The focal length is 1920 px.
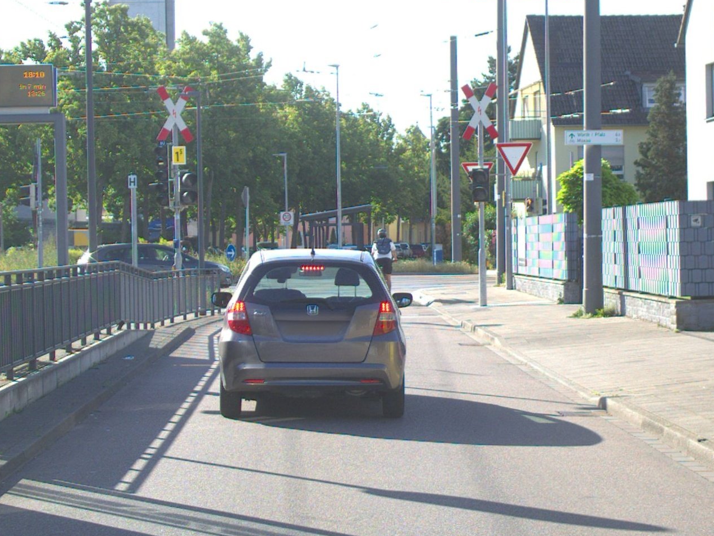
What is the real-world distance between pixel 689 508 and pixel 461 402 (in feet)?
25.4

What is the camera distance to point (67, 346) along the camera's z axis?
19734 millimetres

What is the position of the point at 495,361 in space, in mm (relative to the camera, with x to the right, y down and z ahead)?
(1835, 1230, 25528)

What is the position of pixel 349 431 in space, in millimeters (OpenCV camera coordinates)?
(-59, 1362, 16120)

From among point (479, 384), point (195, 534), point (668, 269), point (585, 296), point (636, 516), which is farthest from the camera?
point (585, 296)

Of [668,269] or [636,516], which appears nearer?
[636,516]

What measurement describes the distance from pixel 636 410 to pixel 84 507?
7.59m

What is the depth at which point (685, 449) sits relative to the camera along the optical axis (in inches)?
590

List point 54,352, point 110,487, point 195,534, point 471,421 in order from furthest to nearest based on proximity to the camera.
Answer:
point 54,352 → point 471,421 → point 110,487 → point 195,534

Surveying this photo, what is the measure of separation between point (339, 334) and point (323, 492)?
4222mm

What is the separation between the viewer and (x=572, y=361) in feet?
81.4

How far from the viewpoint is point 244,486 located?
40.9ft

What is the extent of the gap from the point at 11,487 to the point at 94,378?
804cm

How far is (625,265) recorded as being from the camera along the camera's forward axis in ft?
116

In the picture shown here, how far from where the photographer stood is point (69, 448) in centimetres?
1450

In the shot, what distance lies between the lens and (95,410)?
1704 cm

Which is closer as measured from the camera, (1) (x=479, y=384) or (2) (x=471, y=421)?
(2) (x=471, y=421)

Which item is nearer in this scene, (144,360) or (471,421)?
(471,421)

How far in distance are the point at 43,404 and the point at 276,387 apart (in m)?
2.33

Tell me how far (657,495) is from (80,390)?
25.8 feet

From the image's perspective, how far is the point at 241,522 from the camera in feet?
35.4

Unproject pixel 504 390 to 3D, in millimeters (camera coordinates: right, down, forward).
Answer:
(1585, 1313, 20727)

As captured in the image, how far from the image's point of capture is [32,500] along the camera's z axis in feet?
38.4
